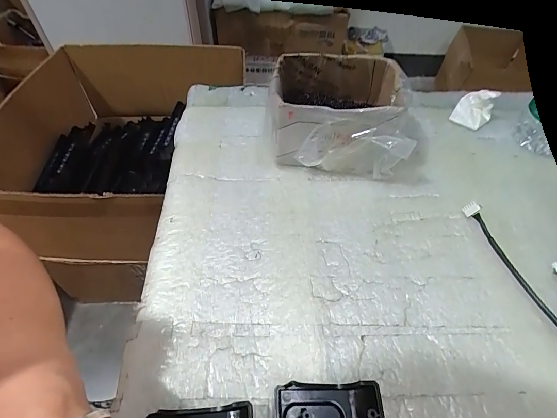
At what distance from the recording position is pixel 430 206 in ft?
1.120

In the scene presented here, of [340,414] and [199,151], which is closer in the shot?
[340,414]

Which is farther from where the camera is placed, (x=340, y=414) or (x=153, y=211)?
(x=153, y=211)

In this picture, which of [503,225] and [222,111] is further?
[222,111]

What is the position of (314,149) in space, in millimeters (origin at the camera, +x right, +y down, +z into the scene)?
(36, -60, 342)

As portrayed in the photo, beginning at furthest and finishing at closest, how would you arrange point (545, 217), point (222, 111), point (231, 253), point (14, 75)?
point (14, 75)
point (222, 111)
point (545, 217)
point (231, 253)

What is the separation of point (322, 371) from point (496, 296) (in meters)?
0.162

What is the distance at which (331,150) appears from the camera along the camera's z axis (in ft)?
1.105

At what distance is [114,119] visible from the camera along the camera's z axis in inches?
45.71

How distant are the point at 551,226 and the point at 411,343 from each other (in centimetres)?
19.4

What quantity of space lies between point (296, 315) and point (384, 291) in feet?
0.253

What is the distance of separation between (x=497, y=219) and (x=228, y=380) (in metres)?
0.282

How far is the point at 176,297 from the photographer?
274 millimetres

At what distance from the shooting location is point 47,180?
3.014 ft

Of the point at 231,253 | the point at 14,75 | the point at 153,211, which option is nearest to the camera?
the point at 231,253

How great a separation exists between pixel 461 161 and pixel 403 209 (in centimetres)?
10.7

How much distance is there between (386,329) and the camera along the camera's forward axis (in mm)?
268

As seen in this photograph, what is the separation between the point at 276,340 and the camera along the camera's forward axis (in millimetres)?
261

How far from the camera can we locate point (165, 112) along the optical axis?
1.168 m

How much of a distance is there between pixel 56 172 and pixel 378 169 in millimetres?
918

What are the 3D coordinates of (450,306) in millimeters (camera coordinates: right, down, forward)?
(141, 80, 283)

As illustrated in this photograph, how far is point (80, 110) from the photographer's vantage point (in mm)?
1001

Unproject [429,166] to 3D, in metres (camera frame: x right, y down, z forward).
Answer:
(0.163, -0.045, 0.371)
